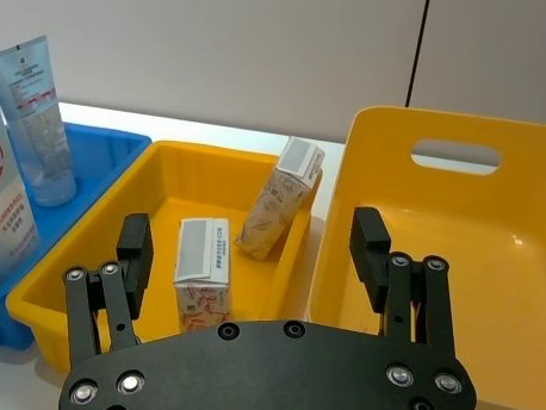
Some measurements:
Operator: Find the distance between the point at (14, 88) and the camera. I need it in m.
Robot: 0.374 m
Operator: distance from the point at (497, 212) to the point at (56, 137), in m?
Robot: 0.413 m
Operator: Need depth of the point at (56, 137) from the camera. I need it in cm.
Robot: 41.8 cm
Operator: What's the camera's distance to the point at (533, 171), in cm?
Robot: 41.6 cm
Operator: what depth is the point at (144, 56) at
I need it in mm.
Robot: 592 mm
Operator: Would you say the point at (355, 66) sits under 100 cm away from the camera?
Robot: Yes
